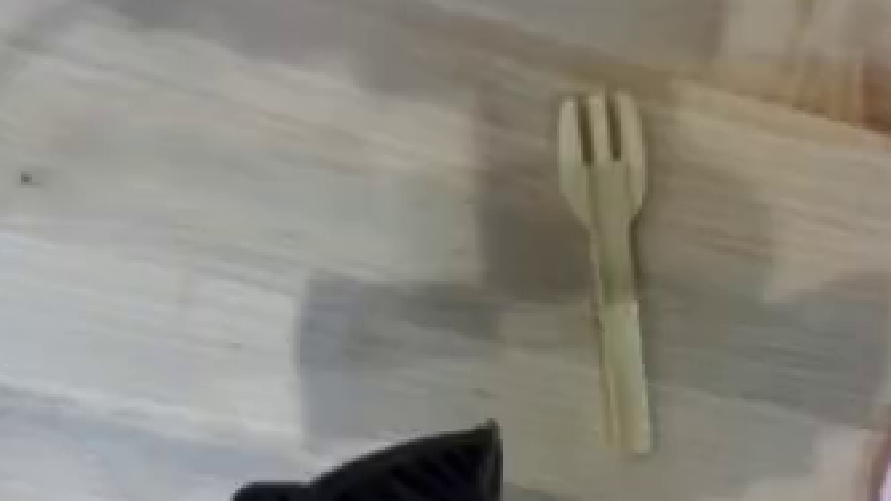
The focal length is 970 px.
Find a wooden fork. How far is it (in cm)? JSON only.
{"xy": [600, 132], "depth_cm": 29.0}
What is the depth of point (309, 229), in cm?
29.1
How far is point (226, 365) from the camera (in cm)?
29.9
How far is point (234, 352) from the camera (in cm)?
29.8
